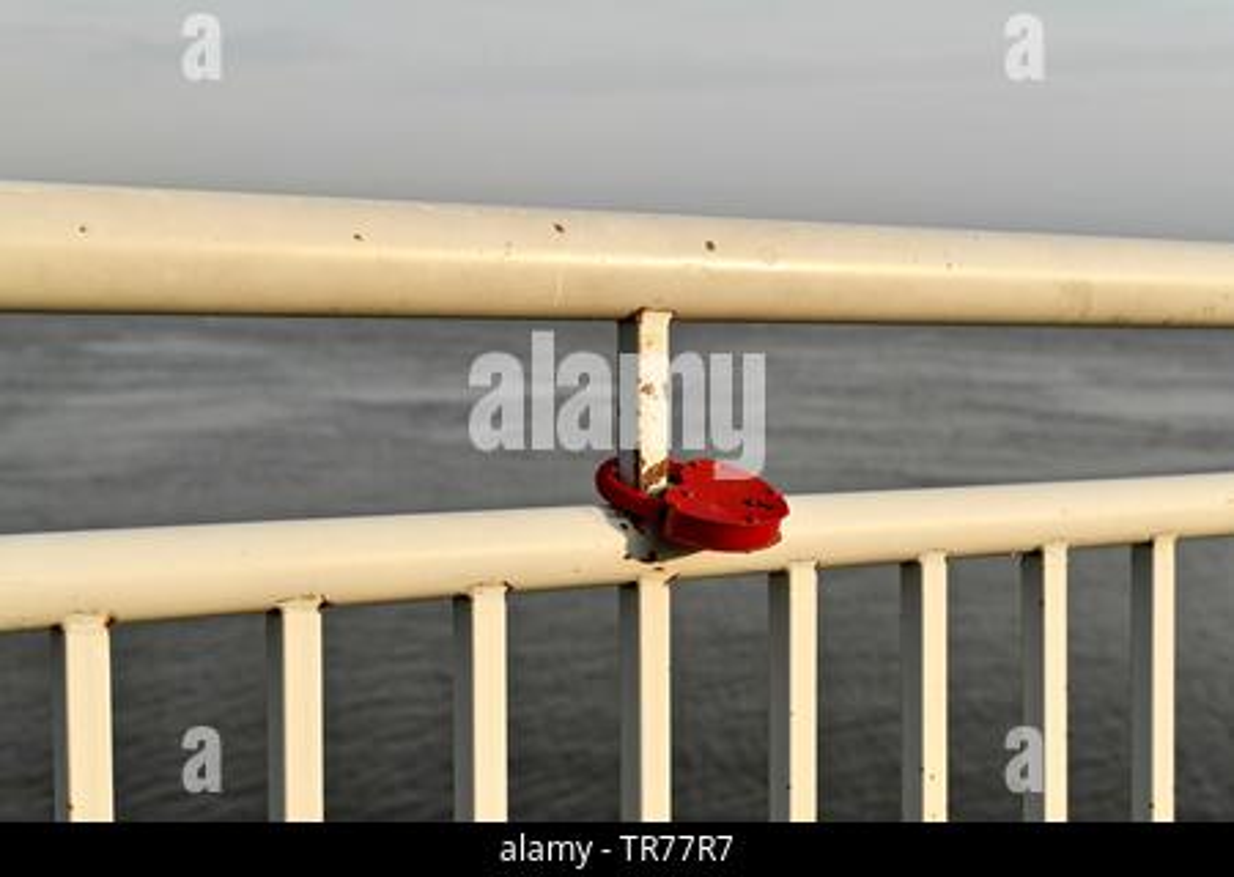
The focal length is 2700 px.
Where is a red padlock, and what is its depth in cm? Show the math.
Position in the image: (703, 505)
Opposite edges: (596, 486), (782, 519)
Apparent size = sqrt((782 - 596)^2 + (519 - 486)^2) = 189 px
Real size ≈ 8.0 cm
Distance = focal length * real size / apparent size = 2700 * 8.0 / 189 = 114.3 cm
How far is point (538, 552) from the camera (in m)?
1.116
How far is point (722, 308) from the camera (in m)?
1.144
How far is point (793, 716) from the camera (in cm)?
118.7
